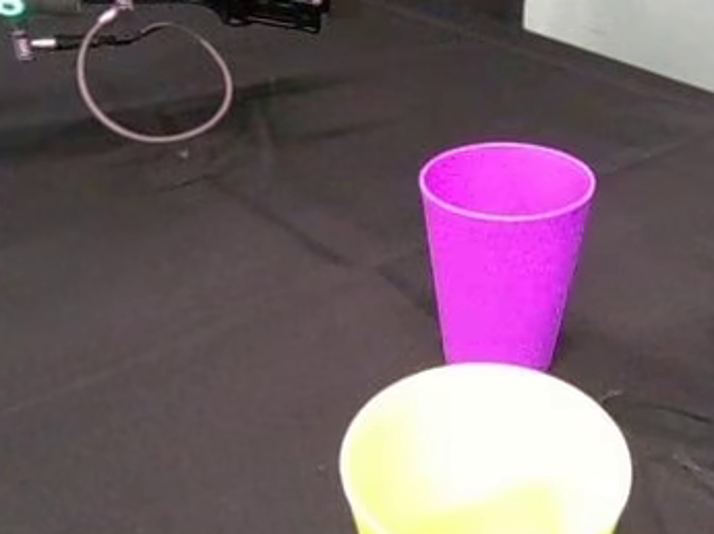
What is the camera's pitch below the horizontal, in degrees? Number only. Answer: 32
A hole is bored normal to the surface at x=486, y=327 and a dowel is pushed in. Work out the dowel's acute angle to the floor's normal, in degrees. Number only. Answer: 80
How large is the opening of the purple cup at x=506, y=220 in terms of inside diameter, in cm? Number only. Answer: 6
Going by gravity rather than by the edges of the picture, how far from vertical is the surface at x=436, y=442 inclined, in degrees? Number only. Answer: 11
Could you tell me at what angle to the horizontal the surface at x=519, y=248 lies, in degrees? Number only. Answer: 84
